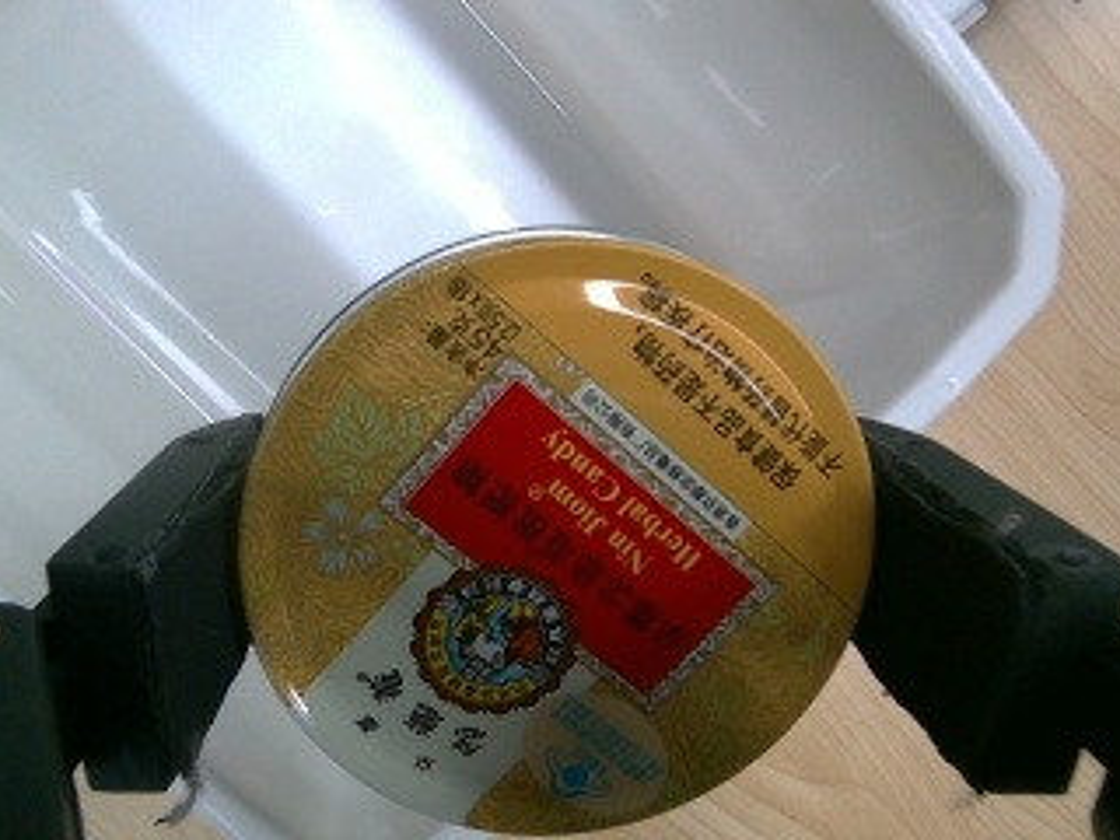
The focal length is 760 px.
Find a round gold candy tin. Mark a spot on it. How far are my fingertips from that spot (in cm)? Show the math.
Where the fingertips would meet: pixel (542, 463), depth ≈ 11.2 cm
Round gold candy tin: pixel (558, 516), depth ≈ 7.8 cm
Ahead = object depth - fingertip depth = 7.8 - 11.2 = -3.4 cm
Right of the fingertips ≈ -0.1 cm
Down from the fingertips ≈ 0.3 cm
Total distance = sqrt(ahead^2 + right^2 + down^2) = sqrt((-3.4)^2 + (-0.1)^2 + 0.3^2) = 3.4 cm
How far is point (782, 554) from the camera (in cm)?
8.1
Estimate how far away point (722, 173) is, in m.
0.236
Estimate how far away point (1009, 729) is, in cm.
6.8
